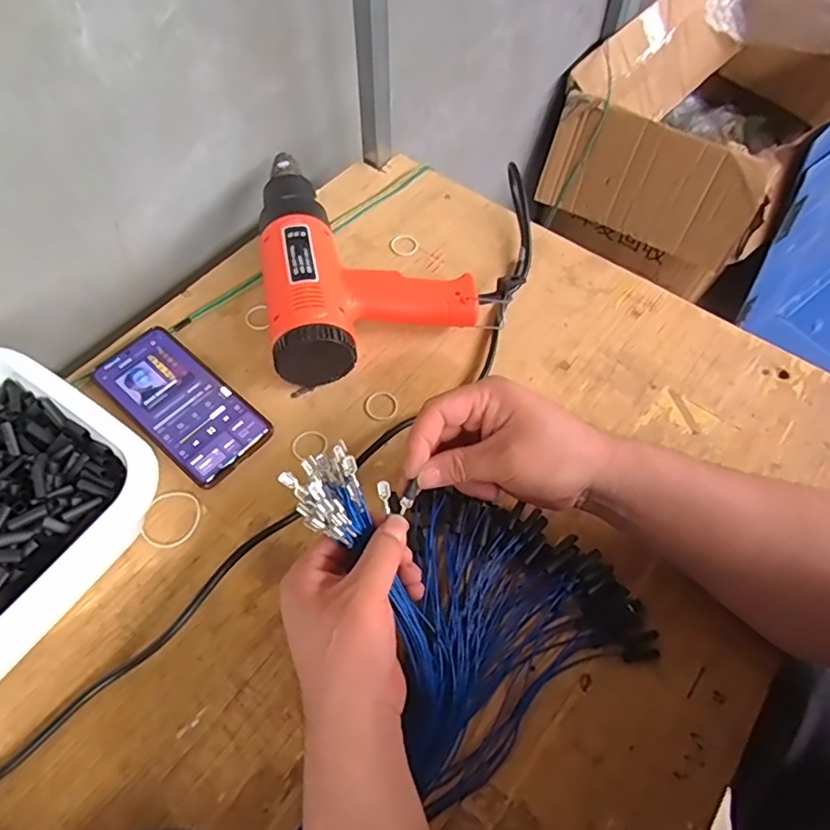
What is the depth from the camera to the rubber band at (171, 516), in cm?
45.0
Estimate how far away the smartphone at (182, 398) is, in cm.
49.9
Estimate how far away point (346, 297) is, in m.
0.521
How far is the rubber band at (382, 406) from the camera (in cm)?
50.6
